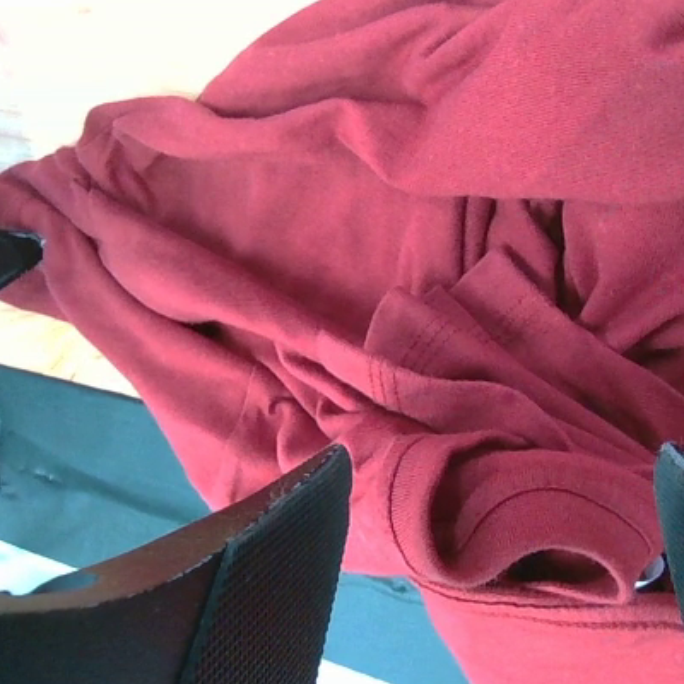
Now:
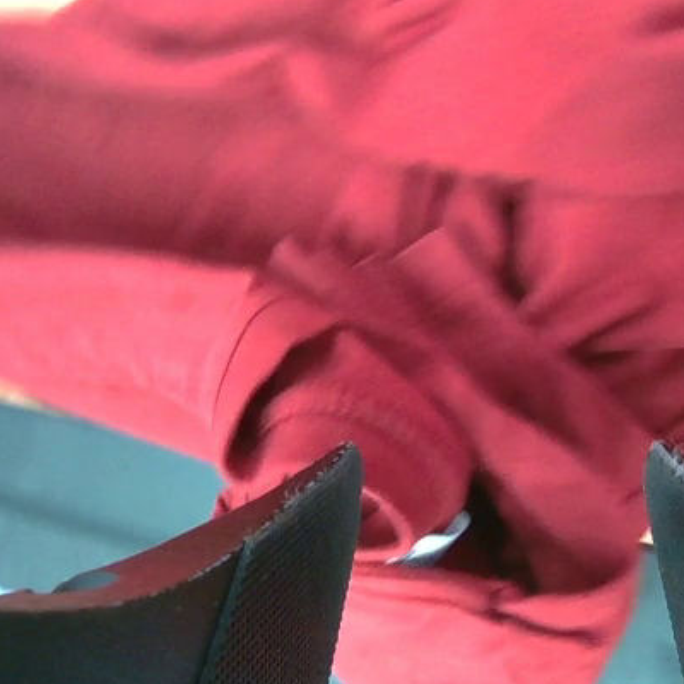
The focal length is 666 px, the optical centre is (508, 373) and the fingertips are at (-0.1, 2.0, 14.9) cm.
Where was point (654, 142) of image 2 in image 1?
[674, 150]
